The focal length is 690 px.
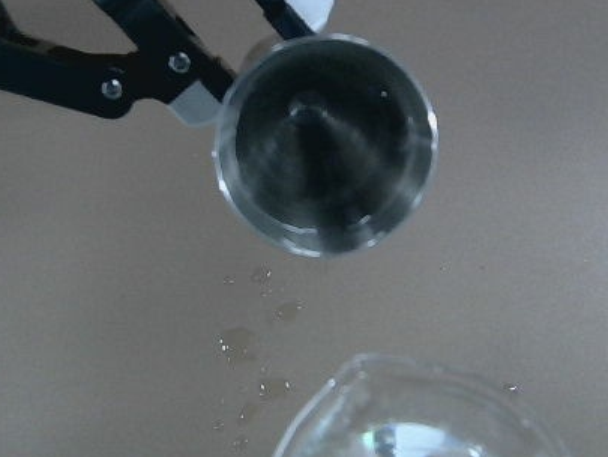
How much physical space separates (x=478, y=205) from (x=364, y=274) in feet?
0.26

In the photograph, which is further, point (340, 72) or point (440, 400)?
point (440, 400)

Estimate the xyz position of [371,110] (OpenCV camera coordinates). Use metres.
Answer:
(0.015, -0.027, 0.155)

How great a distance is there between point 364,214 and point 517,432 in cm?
32.9

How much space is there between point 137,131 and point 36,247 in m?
0.08

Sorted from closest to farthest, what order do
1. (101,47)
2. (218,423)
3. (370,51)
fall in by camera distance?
(370,51)
(101,47)
(218,423)

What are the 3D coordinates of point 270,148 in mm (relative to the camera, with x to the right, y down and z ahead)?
(-8, -19, 163)

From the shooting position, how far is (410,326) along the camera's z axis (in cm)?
41.7

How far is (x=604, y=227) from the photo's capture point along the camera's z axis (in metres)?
0.42

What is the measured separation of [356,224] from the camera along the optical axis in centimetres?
15.2

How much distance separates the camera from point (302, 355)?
414 mm

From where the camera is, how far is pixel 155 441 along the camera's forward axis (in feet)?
1.35

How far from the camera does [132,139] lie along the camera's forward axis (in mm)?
392

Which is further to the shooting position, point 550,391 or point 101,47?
point 550,391

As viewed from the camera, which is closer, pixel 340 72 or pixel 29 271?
pixel 340 72

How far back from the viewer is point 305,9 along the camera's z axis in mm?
177

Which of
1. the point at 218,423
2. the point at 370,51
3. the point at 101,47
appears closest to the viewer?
the point at 370,51

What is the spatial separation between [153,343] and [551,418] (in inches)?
9.68

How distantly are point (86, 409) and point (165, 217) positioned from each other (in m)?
0.12

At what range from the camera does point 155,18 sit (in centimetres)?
17.0

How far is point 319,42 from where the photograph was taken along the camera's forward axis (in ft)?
0.43

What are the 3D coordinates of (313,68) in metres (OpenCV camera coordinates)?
(0.002, -0.035, 0.152)

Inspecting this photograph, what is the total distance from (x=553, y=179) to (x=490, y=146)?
45 mm
